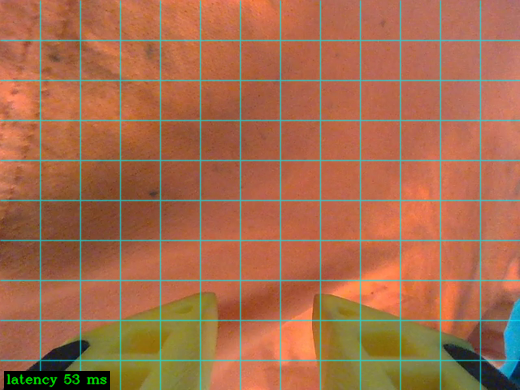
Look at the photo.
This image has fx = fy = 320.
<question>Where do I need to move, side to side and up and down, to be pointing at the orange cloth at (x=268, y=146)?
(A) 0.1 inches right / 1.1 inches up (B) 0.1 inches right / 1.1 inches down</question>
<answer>A</answer>
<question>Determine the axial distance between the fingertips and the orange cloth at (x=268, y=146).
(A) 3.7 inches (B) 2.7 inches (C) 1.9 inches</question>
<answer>B</answer>
